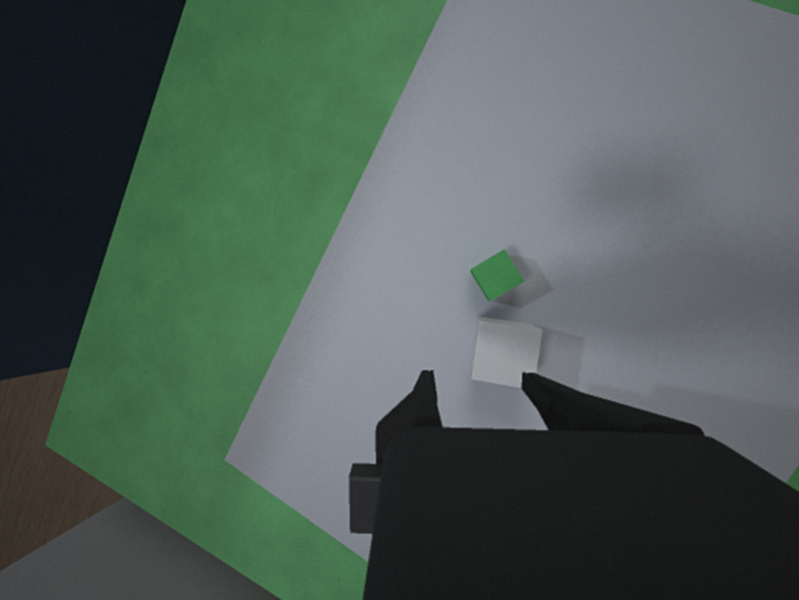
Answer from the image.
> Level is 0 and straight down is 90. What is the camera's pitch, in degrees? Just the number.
79
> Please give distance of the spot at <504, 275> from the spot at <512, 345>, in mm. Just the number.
48
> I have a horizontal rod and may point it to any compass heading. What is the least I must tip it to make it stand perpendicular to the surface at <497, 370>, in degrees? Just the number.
90
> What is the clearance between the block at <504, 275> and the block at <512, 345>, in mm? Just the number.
14
